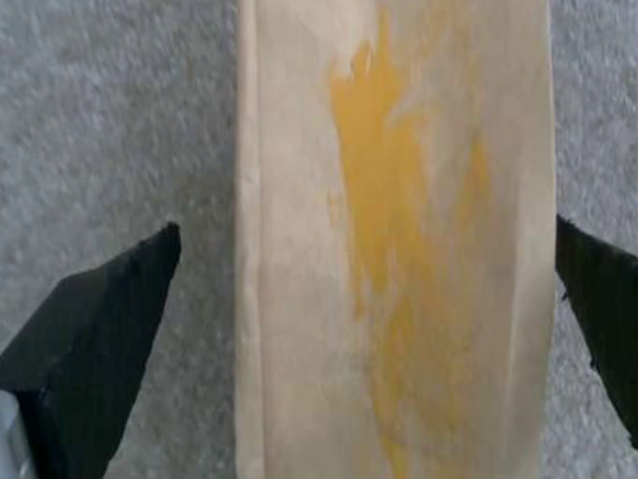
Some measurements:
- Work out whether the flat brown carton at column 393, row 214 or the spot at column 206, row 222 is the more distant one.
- the spot at column 206, row 222
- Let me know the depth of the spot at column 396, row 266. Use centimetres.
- approx. 10.9 cm
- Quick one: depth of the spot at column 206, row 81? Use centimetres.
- approx. 18.9 cm
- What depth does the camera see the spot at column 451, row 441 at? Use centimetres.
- approx. 10.5 cm
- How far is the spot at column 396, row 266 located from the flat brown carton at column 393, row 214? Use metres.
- approx. 0.010 m
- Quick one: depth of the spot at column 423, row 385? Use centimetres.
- approx. 10.7 cm
